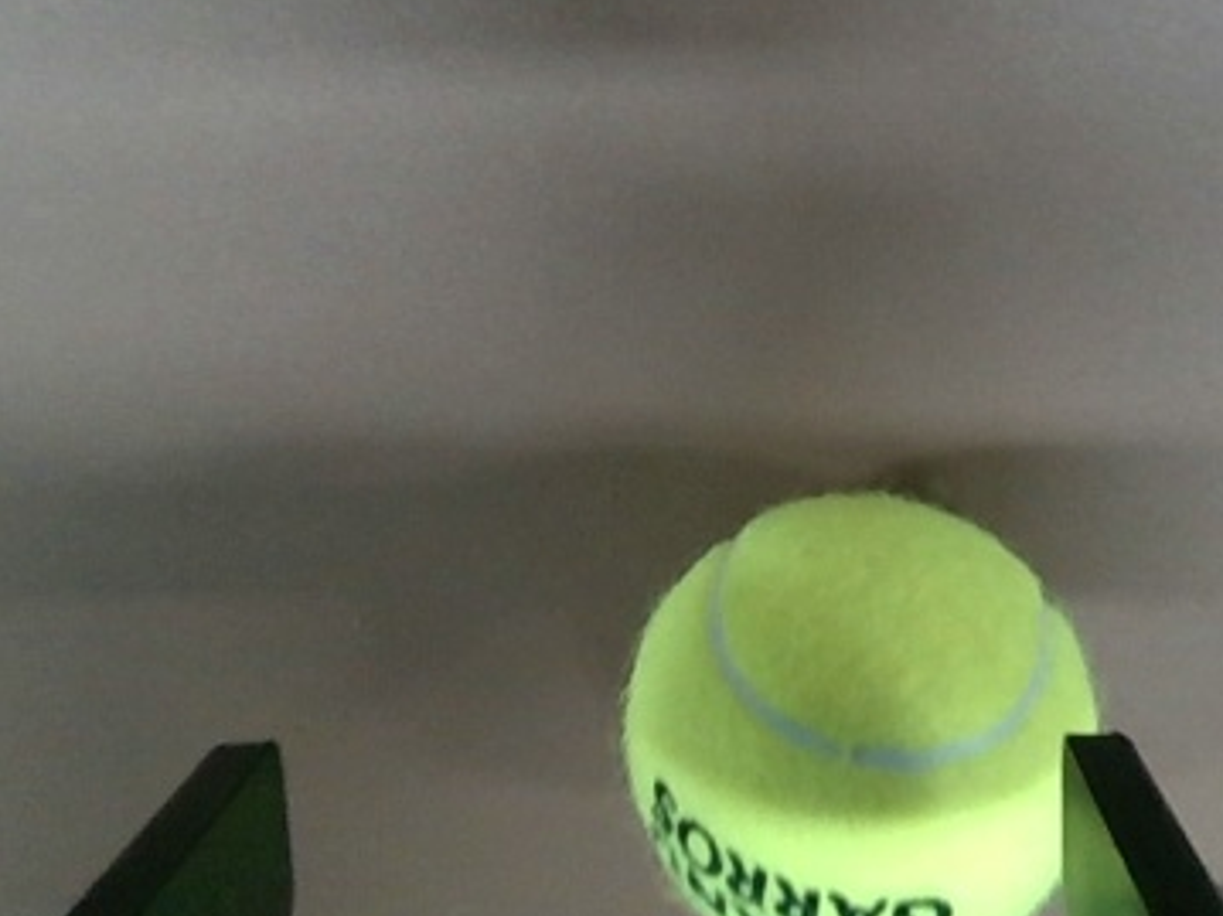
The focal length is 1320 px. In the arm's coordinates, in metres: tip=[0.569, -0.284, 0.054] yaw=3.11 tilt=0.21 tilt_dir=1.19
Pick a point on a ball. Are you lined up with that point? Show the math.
Ball: pixel (863, 737)
Where the gripper would land: (689, 703)
Gap right in the picture ≈ 0.023 m
Gap up in the picture ≈ 0.001 m
Picture right, in the arm's axes = (cos(yaw), sin(yaw)) = (cos(3.11), sin(3.11)) = (-1.000, 0.032)
Picture up, in the arm's axes = (-sin(yaw), cos(yaw)) = (-0.032, -1.000)
Move = gap right · picture right + gap up · picture up = 0.023 · (-1.000, 0.032) + 0.001 · (-0.032, -1.000) = (-0.023, 0.000) m
New position = tip + move = (0.569, -0.284) + (-0.023, 0.000) = (0.546, -0.284) m
Length of the move = √((-0.023)² + 0.000²) = 0.023 m
Lined up (within 0.02 m)? 0.023 ≥ 0.02, so no
